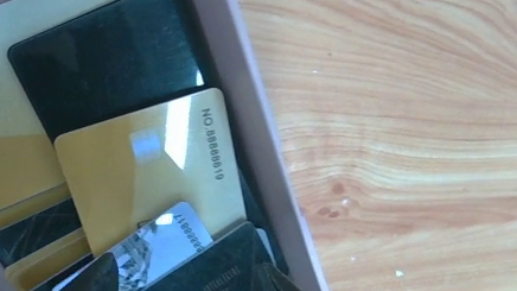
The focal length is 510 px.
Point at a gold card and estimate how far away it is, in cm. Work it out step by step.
Position in the image: (146, 160)
Opposite edges: (75, 203), (234, 156)
Size in pixels = sqrt((234 - 75)**2 + (203 - 156)**2) = 166 px
Physical size ~ 5.3 cm
Distance = focal length * physical size / size in pixels = 510 * 5.3 / 166 = 16.3 cm
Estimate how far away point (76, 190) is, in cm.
15.8
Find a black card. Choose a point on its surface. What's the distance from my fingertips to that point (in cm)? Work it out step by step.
Where the fingertips would meet: at (185, 265), depth ~ 14.9 cm
Black card: at (121, 59), depth ~ 15.1 cm
Forward = object depth - fingertip depth = 15.1 - 14.9 = 0.2 cm
Right of the fingertips ~ -1.9 cm
Down from the fingertips ~ -6.0 cm
Total distance = sqrt(forward**2 + right**2 + down**2) = sqrt(0.2**2 + (-1.9)**2 + (-6.0)**2) = 6.3 cm
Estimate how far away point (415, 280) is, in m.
0.242
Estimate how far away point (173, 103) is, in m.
0.157
